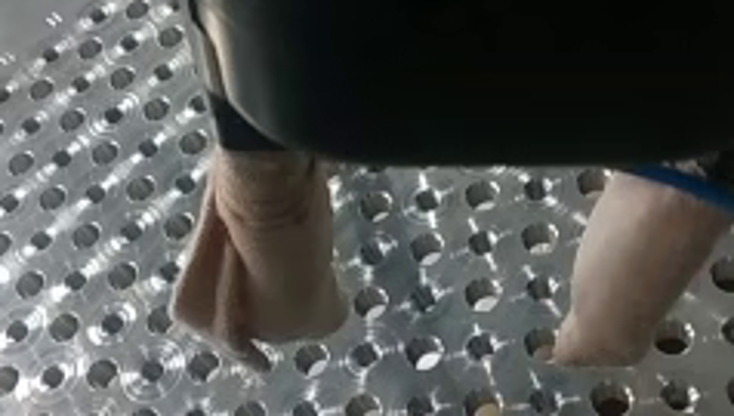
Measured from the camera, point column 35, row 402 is 24.4 centimetres away.
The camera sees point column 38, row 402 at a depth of 24.3 centimetres.
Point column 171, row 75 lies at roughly 29.2 centimetres from the camera.
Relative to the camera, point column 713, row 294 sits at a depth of 20.5 centimetres.
